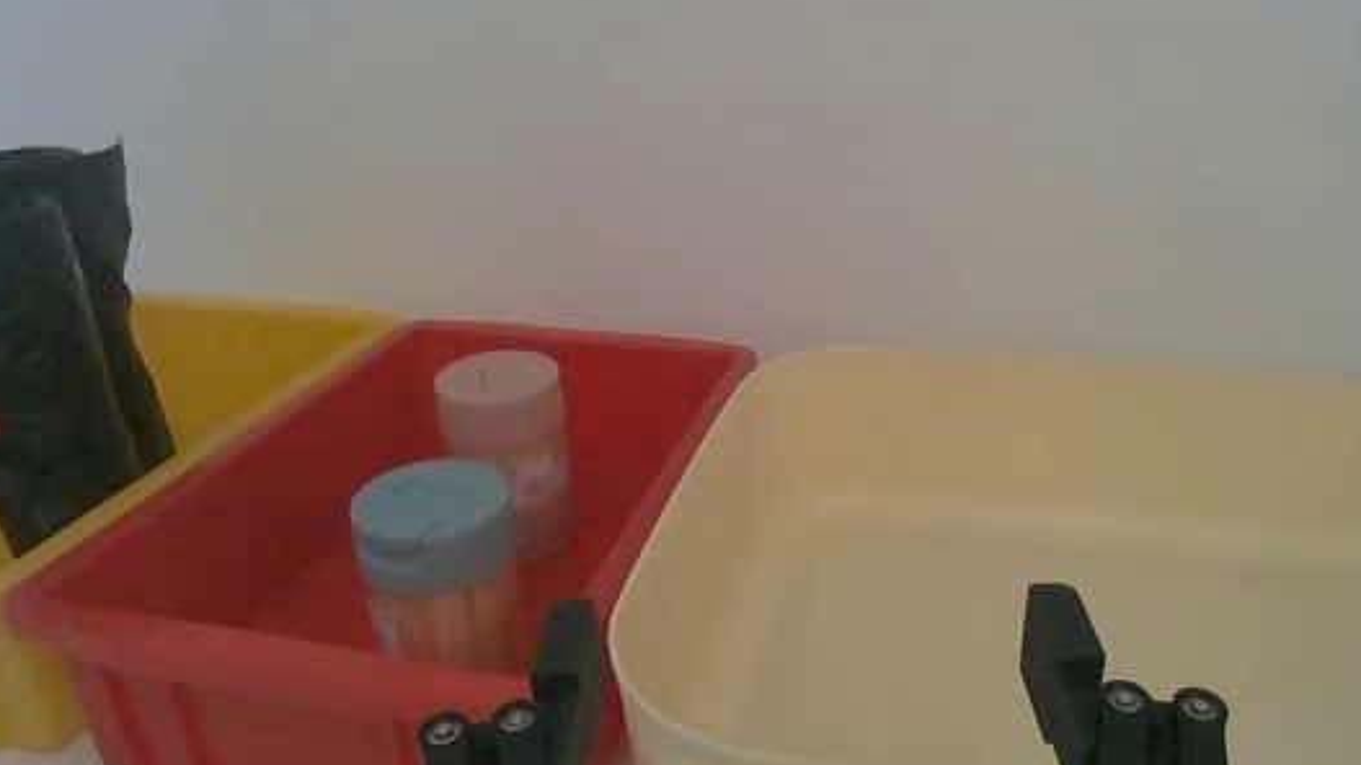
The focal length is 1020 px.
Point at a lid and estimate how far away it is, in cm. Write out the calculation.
Pixel: (435, 520)
Opposite edges: (357, 537), (513, 515)
Apparent size = √((513 - 357)² + (537 - 515)²) = 158 px
Physical size ≈ 4.6 cm
Depth = focal length · physical size / apparent size = 1020 · 4.6 / 158 = 29.7 cm
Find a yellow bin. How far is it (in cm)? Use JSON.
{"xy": [228, 360], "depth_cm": 52.6}
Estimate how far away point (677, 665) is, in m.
0.341
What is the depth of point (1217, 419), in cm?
43.3
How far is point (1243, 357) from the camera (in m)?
0.481
